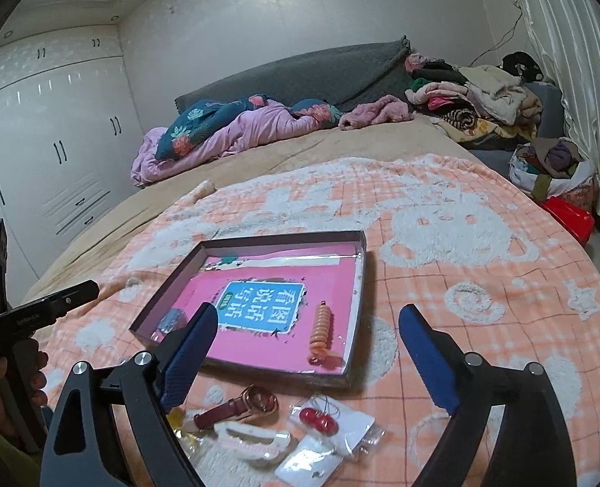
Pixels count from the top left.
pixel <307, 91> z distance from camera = 1746 mm
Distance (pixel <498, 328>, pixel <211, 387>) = 324 mm
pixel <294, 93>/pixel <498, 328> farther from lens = pixel <294, 93>
